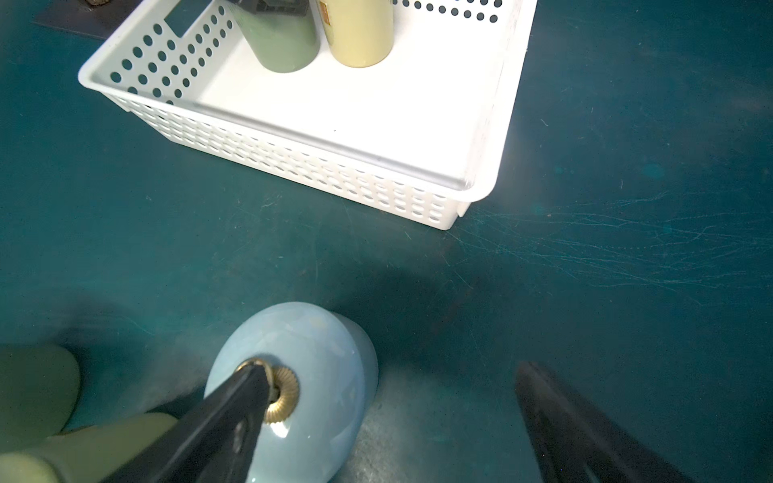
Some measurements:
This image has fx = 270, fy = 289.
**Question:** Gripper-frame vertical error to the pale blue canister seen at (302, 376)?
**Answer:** 0.030 meters down

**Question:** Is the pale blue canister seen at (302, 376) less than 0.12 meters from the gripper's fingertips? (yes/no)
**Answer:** yes

